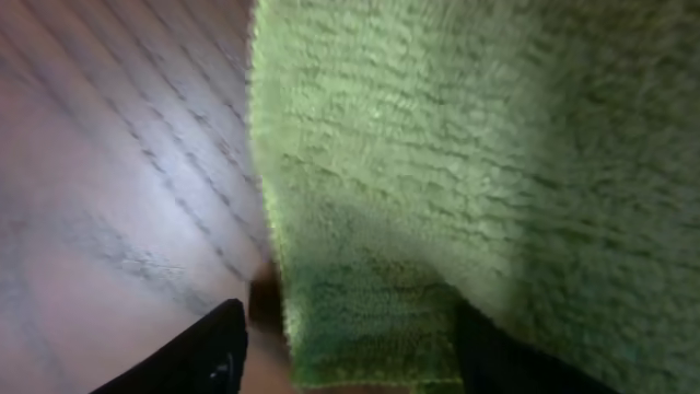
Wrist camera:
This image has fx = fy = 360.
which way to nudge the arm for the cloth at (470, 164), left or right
right
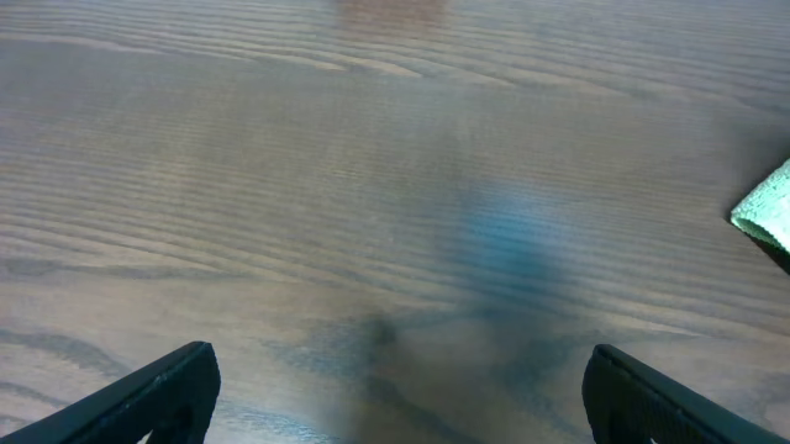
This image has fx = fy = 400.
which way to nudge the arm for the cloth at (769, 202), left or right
right
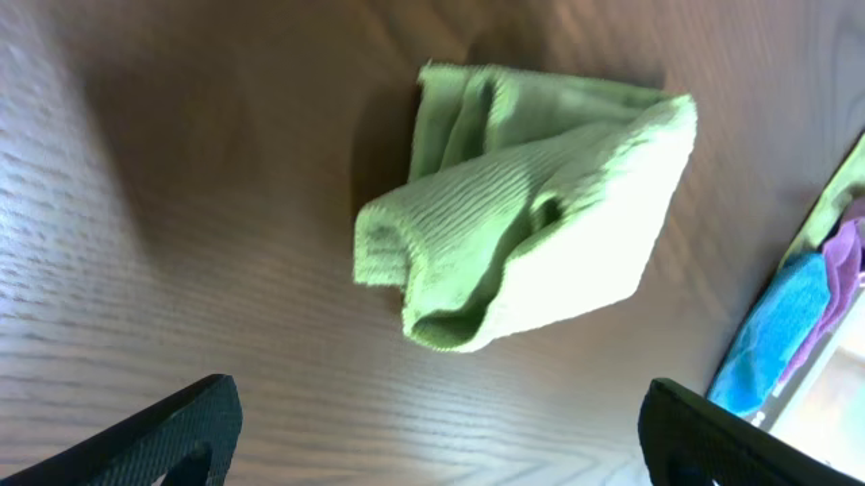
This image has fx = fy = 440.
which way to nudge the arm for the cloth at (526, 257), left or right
right
